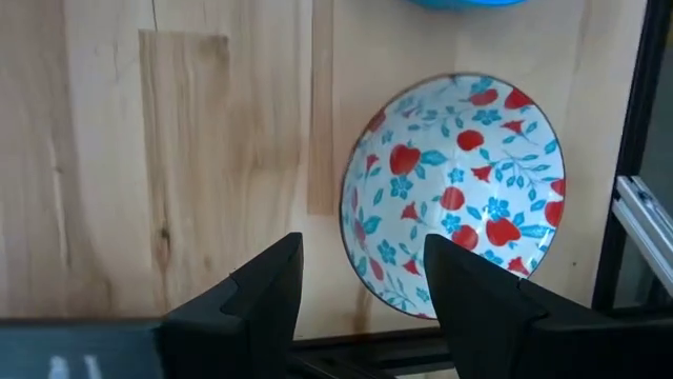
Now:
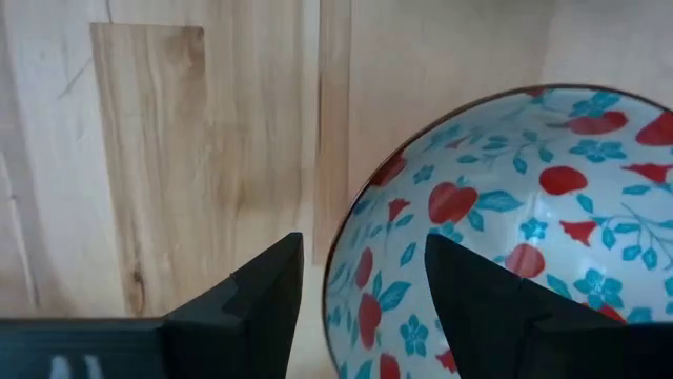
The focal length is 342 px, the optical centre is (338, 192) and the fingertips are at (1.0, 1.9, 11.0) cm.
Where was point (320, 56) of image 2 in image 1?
[312, 58]
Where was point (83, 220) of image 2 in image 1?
[120, 186]
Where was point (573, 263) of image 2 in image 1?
[481, 195]
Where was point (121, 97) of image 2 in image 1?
[160, 87]
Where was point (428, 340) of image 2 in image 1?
[396, 256]
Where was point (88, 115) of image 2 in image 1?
[132, 99]
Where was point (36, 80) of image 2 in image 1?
[88, 71]
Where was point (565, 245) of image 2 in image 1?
[475, 184]
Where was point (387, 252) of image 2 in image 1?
[365, 193]
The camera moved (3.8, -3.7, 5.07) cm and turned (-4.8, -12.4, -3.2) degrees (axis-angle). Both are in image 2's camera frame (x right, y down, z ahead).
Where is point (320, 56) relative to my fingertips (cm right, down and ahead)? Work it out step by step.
Same point in image 1: (312, 58)
Lens distortion: small
Corrected for the turn = (312, 58) rotated by (4.8, 12.4, 3.2) degrees = (396, 23)
Shift in x = 396 - 320 = 76 px
Pixels from centre = 396 - 338 = 58 px
Depth = (focal length · move right - pixels from centre · move ahead) / shift = (342 · 3.8 - 58 · 5.07) / 76 = (1299.6 - 294.06) / 76 = 1005.54 / 76 = 13.2 cm
Right of the camera = (x - centre x) · depth / focal length = (320 - 338) · 13.2 / 342 = -0.7 cm
Down from the camera = (y - centre y) · depth / focal length = (56 - 192) · 13.2 / 342 = -5.2 cm
Offset = (right, down, depth) - fingertips = (-0.7, -5.2, 13.2) - (1.0, 1.9, 11.0) = (-1.7, -7.1, 2.2) cm
Is that point where the fingertips would close? no
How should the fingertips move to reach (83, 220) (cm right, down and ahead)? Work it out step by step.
Same point in image 1: (120, 186)
Lens distortion: small
Corrected for the turn = (120, 186) rotated by (4.8, 12.4, 3.2) degrees = (213, 150)
Shift in x = 213 - 83 = 130 px
Pixels from centre = 213 - 338 = -125 px
Depth = (focal length · move right - pixels from centre · move ahead) / shift = (342 · 3.8 - (-125) · 5.07) / 130 = (1299.6 - (-633.75)) / 130 = 1933.35 / 130 = 14.9 cm
Right of the camera ≈ -11.3 cm
Down from the camera ≈ 1.2 cm
Offset = (right, down, depth) - fingertips = (-11.3, 1.2, 14.9) - (1.0, 1.9, 11.0) = (-12.3, -0.7, 3.9) cm
Is that point where the fingertips would close? no
